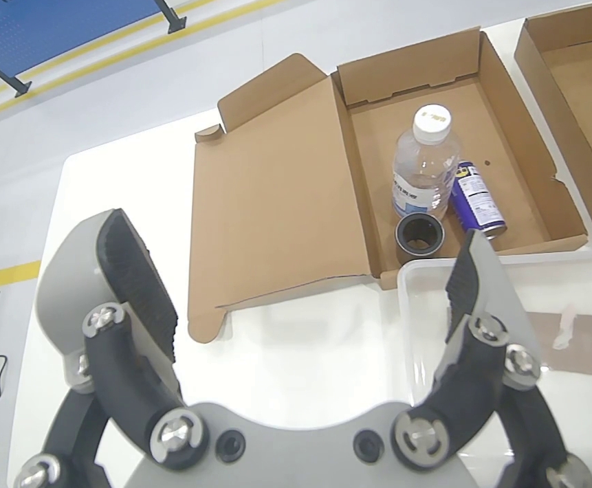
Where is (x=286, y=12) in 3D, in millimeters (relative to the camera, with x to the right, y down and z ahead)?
(-61, -1442, 1908)

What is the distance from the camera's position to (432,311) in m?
0.387

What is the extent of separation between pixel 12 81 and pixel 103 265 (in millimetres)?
3614

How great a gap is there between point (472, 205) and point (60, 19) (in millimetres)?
2993

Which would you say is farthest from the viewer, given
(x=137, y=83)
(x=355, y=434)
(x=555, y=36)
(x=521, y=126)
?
(x=137, y=83)

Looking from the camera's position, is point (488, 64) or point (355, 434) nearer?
point (355, 434)

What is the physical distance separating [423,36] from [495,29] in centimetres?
131.7

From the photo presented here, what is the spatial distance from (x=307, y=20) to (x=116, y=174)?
1.757m

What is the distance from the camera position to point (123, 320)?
0.088 m

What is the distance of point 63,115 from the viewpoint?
2224 mm

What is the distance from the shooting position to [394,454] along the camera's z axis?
0.201 ft

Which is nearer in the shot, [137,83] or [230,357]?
[230,357]

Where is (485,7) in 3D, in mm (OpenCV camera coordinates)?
(958, -1191, 1501)

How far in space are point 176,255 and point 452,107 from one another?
47.3 cm

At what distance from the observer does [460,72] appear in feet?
1.504

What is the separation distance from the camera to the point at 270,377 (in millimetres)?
418

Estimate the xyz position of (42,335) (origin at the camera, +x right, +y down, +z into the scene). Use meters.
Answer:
(-0.421, 0.153, 0.546)

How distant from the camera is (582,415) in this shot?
0.316 metres

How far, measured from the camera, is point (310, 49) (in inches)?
68.36

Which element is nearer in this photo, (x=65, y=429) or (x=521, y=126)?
(x=65, y=429)

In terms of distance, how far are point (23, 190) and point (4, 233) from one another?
293mm

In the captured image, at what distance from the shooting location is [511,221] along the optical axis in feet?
1.282

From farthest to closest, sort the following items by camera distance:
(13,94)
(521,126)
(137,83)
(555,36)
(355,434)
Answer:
(13,94), (137,83), (555,36), (521,126), (355,434)
